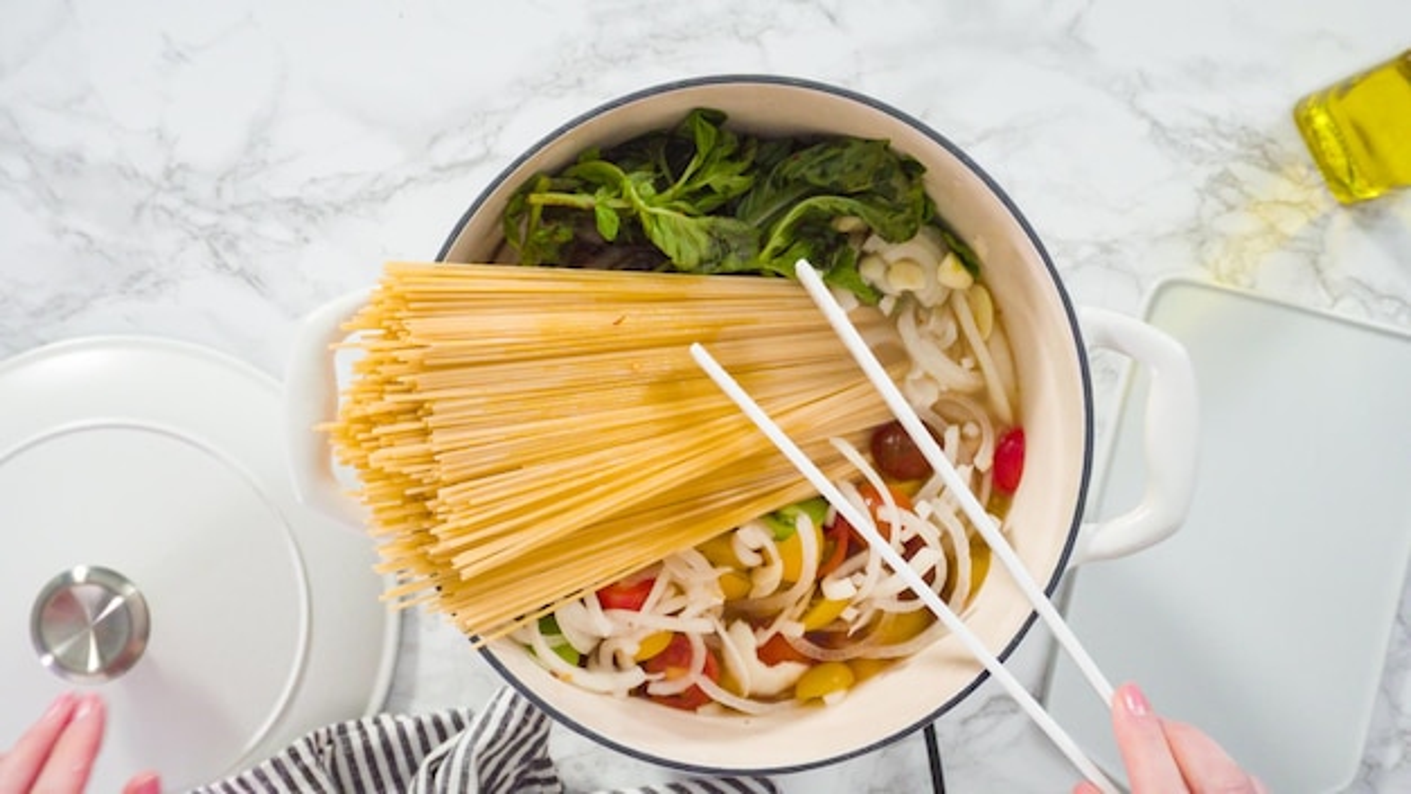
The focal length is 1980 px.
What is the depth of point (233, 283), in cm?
92.9
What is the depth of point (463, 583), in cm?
76.6
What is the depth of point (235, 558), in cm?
88.5
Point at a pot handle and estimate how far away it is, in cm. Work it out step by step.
Position in the image: (1157, 438)
Endpoints: (1146, 547), (1150, 325)
Size in the image = √((1150 − 1146)² + (547 − 325)²) = 222 px
Actual size ≈ 8.4 cm
Depth = focal length × actual size / size in the image = 1980 × 8.4 / 222 = 74.9 cm
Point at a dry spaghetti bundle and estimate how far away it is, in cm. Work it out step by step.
Position in the image: (578, 422)
Endpoints: (348, 463), (898, 364)
Size in the image = √((898 − 348)² + (463 − 364)²) = 559 px
Actual size ≈ 21.7 cm
Depth = focal length × actual size / size in the image = 1980 × 21.7 / 559 = 76.9 cm
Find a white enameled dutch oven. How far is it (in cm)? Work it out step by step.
Position in the image: (1037, 382)
Endpoints: (287, 382), (1193, 456)
Size in the image = √((1193 − 287)² + (456 − 382)²) = 909 px
Actual size ≈ 35.9 cm
Depth = focal length × actual size / size in the image = 1980 × 35.9 / 909 = 78.2 cm
